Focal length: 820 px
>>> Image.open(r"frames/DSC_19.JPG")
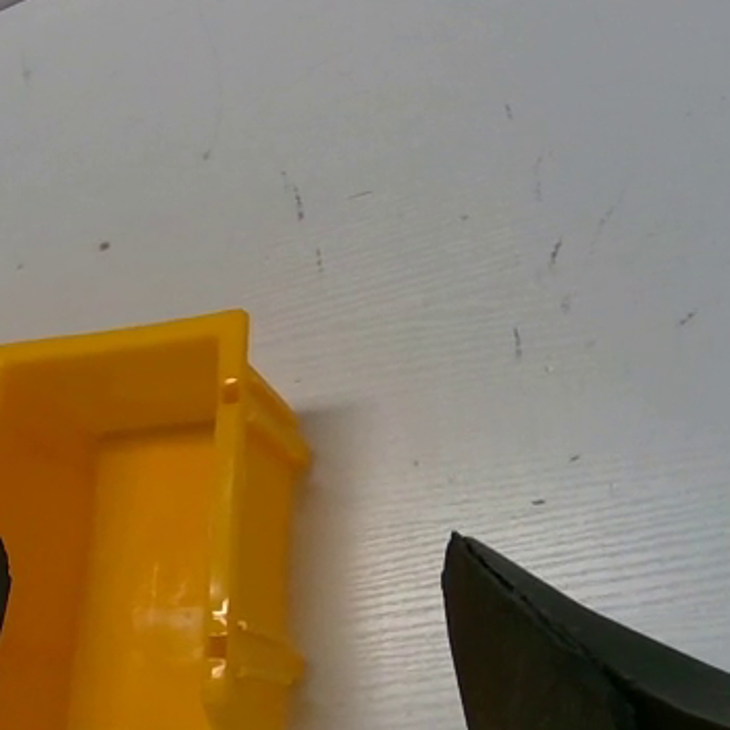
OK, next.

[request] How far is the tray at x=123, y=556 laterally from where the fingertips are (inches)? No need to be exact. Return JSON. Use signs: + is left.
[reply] {"left_in": 2}
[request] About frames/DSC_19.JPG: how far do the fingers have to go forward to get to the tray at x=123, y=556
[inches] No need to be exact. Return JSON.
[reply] {"estimate_in": 5}
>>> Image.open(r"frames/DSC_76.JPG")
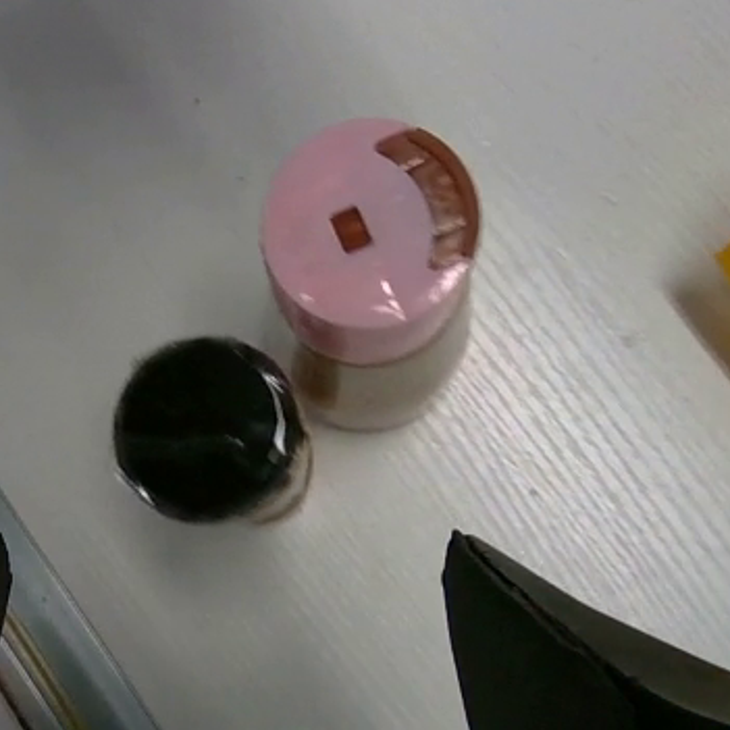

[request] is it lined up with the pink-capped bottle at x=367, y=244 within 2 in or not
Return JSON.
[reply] {"estimate": true}
